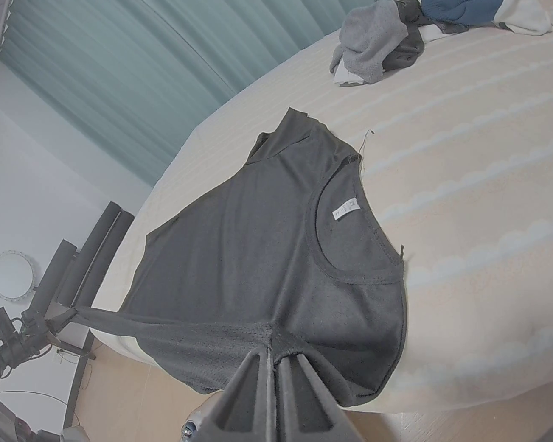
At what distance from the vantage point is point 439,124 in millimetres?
229

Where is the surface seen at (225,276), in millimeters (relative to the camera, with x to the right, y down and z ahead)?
(-72, 78, 297)

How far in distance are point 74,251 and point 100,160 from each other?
105.3 cm

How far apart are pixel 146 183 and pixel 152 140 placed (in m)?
0.71

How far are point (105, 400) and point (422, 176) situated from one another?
2087 millimetres

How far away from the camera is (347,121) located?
1.140 feet

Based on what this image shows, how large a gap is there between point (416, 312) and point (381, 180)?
152mm

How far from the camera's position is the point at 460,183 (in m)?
0.17

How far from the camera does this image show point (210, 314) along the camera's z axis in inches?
10.65

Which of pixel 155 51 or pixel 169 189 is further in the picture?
pixel 155 51

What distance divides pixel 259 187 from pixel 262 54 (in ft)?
4.67

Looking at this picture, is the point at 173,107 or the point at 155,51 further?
the point at 173,107

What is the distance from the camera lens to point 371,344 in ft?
0.48

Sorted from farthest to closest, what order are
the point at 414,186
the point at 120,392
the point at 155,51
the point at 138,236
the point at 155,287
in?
the point at 155,51 → the point at 120,392 → the point at 138,236 → the point at 155,287 → the point at 414,186

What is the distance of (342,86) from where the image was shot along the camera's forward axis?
44.4 cm

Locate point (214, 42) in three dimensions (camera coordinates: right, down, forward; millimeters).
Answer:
(-414, -1242, 1242)

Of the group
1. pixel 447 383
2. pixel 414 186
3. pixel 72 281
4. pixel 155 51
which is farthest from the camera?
pixel 72 281

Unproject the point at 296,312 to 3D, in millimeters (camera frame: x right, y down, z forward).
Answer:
(20, 90, 204)

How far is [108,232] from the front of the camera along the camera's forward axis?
1.92m

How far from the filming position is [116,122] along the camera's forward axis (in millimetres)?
1782

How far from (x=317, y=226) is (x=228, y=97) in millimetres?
1692

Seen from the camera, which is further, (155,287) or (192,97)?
(192,97)

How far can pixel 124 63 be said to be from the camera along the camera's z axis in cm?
132.9
